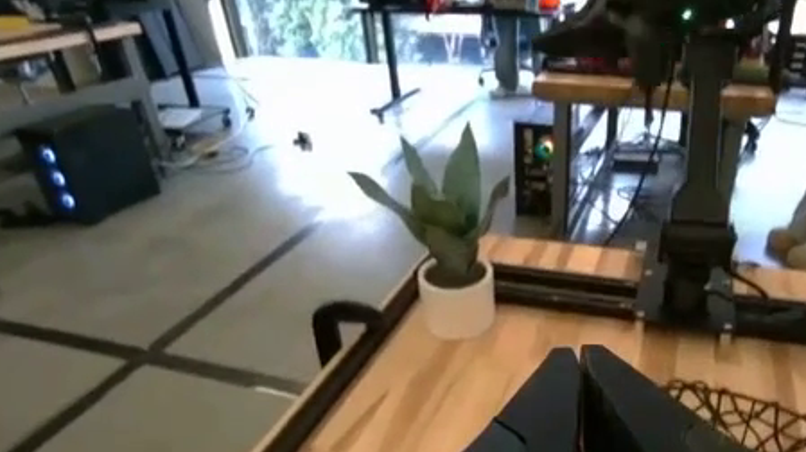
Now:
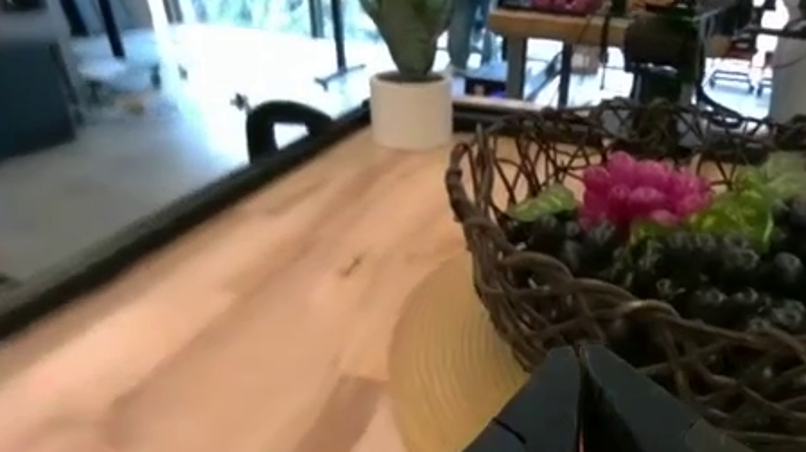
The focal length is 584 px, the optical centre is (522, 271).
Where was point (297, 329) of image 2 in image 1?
out of view
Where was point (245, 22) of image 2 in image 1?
[304, 52]
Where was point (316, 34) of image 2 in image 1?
[371, 60]
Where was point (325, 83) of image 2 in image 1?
[381, 113]
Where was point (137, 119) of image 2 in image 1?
[213, 165]
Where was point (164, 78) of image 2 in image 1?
[234, 119]
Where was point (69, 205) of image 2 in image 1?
[156, 262]
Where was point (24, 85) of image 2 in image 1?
[114, 147]
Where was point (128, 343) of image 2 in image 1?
out of view
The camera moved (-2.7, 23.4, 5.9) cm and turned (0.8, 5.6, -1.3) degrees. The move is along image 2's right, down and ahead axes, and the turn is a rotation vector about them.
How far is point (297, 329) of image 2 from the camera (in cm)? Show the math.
In image 1: out of view, so can't triangulate
Estimated depth ~ 36.3 cm
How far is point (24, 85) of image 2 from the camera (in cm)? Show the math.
In image 1: (114, 147)
Lens distortion: small
With the camera's turn undone = (114, 147) rotated by (-0.8, -5.6, 1.3) degrees = (27, 136)
Shift in y = 136 - 85 = 51 px
Pixels from centre = 136 - 271 = -135 px
Depth = (focal length * move down - pixels from centre * move ahead) / shift = (584 * 23.4 - (-135) * 5.9) / 51 = (13665.6 - (-796.5)) / 51 = 14462.1 / 51 = 283.6 cm
